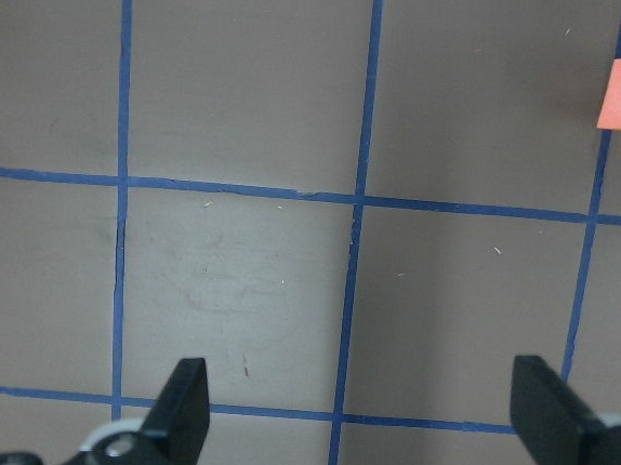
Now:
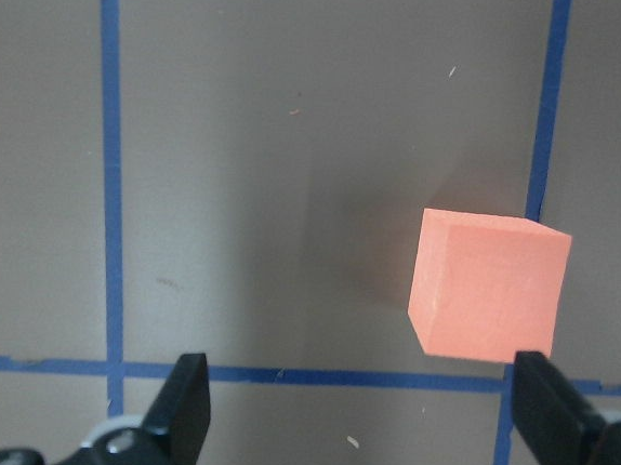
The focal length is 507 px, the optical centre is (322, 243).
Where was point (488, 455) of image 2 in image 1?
[575, 265]
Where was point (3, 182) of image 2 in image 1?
[306, 83]
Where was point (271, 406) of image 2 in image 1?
[448, 228]
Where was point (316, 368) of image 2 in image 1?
[477, 205]
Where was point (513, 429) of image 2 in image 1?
[591, 249]
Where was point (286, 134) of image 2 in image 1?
[473, 62]
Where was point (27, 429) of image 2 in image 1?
[299, 238]
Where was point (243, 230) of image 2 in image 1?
[443, 118]
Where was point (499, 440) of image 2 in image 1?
[582, 255]
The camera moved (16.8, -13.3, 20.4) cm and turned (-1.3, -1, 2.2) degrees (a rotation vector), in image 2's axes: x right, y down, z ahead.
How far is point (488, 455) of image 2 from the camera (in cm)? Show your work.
Same point in image 1: (575, 265)
Lens distortion: small
Without the rotation = (575, 265) rotated by (1.3, 1, -2.2) degrees = (586, 244)
Shift in y = 244 - 455 = -211 px
Pixels from centre = 244 - 243 = 1 px
Depth = (focal length × move down - pixels from centre × move ahead) / shift = (507 × (-13.3) - 1 × 20.4) / (-211) = (-6743.1 - 20.4) / (-211) = -6763.5 / (-211) = 32.1 cm
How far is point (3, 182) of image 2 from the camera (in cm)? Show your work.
Same point in image 1: (306, 83)
Lens distortion: small
Without the rotation = (306, 83) rotated by (1.3, 1, -2.2) degrees = (308, 71)
Shift in x = 308 - 3 = 305 px
Pixels from centre = 308 - 322 = -14 px
Depth = (focal length × move right - pixels from centre × move ahead) / shift = (507 × 16.8 - (-14) × 20.4) / 305 = (8517.6 - (-285.6)) / 305 = 8803.2 / 305 = 28.9 cm
